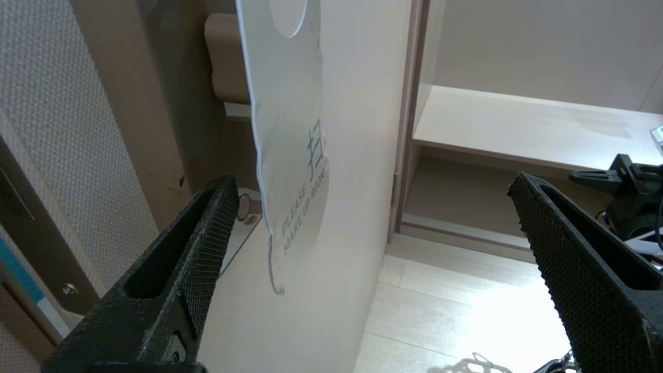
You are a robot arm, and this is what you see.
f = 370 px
closer one? the point at (x=399, y=8) / the point at (x=345, y=49)
the point at (x=345, y=49)
Please tell me the depth of the point at (x=498, y=132) as seen from the camera. Measure in m.
around 1.25 m
Say the depth of the point at (x=634, y=93). Measure in m.
around 1.27 m
Measure the point at (x=549, y=25) to the point at (x=498, y=132), straight line. Measure in m.
around 0.41 m
Estimate the distance that separates the point at (x=634, y=93) and the point at (x=345, y=49). Measure in m.
around 1.33 m
Less than 0.78 m between the lens and the point at (x=549, y=25)?
no
does the point at (x=130, y=195) sit closer to the lens than the point at (x=459, y=164) does
yes
dist the point at (x=399, y=8) to the point at (x=459, y=164) (m)?
around 1.03 m
